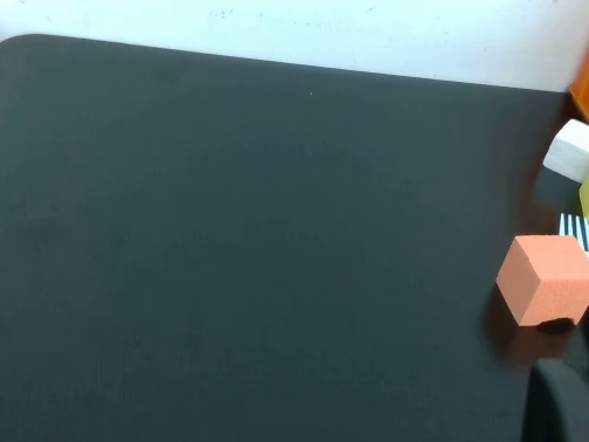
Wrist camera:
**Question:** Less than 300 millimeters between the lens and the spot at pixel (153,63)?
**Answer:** No.

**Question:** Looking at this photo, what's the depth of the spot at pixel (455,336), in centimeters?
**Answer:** 37.9 centimeters from the camera.

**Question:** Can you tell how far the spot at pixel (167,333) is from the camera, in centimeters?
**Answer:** Roughly 35.4 centimeters.

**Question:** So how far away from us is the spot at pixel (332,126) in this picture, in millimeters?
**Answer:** About 528 millimeters.

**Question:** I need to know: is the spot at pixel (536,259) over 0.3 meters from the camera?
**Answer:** Yes.

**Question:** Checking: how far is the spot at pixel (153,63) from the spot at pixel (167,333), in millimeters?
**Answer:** Around 281 millimeters.

